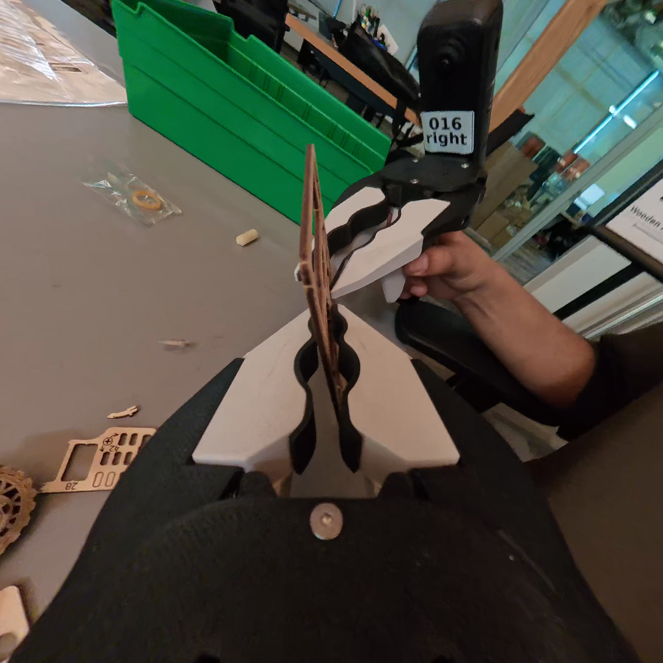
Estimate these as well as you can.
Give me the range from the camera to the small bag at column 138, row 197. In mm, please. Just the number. 245
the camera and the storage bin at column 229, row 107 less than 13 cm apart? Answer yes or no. No
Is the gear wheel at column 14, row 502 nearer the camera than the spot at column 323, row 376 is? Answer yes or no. Yes
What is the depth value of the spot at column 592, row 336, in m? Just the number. 2.376
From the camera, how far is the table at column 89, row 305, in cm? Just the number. 17.4
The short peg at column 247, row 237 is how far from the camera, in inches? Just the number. 10.8
